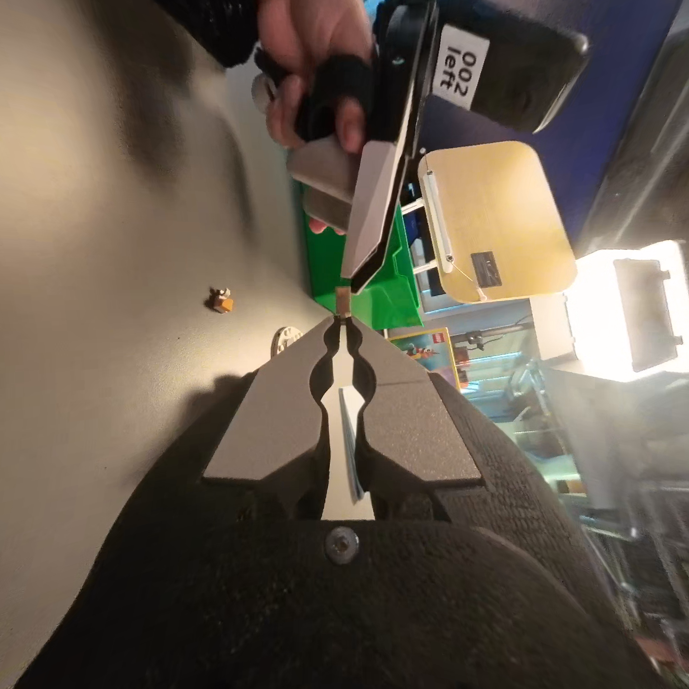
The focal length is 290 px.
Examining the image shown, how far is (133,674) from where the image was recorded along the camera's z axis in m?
0.04

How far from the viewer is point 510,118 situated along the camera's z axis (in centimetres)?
18.5

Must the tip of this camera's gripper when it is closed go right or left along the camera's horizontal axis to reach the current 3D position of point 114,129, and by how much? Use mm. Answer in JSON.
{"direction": "left", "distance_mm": 103}

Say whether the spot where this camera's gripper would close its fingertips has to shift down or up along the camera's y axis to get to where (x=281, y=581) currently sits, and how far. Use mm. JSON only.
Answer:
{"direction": "down", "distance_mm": 51}

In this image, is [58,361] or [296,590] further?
[58,361]

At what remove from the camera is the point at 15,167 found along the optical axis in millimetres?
94

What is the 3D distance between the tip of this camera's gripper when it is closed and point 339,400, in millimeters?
200

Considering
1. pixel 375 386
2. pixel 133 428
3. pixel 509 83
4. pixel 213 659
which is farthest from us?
pixel 509 83

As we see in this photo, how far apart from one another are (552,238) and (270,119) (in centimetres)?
54.8

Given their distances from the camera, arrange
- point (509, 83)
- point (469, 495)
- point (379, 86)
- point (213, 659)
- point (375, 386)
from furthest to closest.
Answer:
point (509, 83) > point (379, 86) > point (375, 386) > point (469, 495) > point (213, 659)

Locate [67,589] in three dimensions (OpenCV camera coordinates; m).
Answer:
(-0.082, 0.073, 0.086)

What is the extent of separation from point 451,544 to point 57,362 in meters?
0.12

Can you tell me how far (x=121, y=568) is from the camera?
2.00 inches

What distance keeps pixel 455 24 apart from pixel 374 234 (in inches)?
5.36

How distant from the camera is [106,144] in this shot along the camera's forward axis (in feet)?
0.41

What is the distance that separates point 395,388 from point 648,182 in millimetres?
3624

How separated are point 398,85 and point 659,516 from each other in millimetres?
5305

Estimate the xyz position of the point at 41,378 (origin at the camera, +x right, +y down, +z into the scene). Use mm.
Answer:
(-94, 11, 90)

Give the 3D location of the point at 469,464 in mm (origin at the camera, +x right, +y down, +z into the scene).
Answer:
(29, 28, 67)

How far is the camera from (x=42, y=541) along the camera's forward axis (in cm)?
8.3

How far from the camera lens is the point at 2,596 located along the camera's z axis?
0.07m

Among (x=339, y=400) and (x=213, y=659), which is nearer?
(x=213, y=659)

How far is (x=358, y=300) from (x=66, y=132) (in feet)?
0.82

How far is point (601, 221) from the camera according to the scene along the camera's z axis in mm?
1660

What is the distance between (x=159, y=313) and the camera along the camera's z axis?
133mm

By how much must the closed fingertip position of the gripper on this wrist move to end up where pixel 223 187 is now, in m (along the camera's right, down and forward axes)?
(-0.083, -0.094, 0.045)

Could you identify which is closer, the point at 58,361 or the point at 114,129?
the point at 58,361
